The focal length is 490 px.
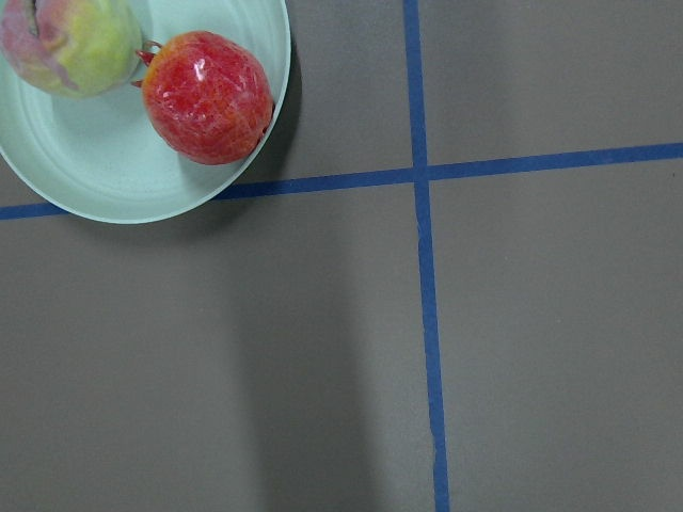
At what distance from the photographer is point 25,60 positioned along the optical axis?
0.29 m

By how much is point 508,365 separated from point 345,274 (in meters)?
0.13

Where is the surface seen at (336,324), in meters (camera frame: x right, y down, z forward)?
(-0.004, 0.051, 0.357)

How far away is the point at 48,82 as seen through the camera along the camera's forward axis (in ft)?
0.98

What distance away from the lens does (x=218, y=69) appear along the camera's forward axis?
0.939 feet

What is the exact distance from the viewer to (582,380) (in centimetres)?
34.1

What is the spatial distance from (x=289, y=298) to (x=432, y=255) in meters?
0.11

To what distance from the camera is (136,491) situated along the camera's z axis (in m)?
0.38

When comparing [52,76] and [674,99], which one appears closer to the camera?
[52,76]

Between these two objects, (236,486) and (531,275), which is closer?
(531,275)

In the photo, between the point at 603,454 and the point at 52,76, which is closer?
the point at 52,76

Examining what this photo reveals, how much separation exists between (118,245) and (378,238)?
0.641 feet

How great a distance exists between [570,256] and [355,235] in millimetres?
148

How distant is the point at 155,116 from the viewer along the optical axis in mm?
293

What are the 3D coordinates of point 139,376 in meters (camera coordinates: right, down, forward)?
(-0.154, 0.093, 0.375)

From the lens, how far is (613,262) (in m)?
0.33

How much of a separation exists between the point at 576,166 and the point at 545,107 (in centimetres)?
4.6

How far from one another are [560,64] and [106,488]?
0.46 meters

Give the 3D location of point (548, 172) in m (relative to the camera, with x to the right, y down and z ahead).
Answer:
(0.140, -0.056, 0.335)

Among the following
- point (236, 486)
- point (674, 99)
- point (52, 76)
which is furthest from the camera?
point (236, 486)

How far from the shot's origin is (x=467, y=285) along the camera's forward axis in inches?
13.59

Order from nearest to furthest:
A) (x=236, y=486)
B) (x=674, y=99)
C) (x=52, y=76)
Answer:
(x=52, y=76)
(x=674, y=99)
(x=236, y=486)

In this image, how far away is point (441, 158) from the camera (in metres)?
0.34
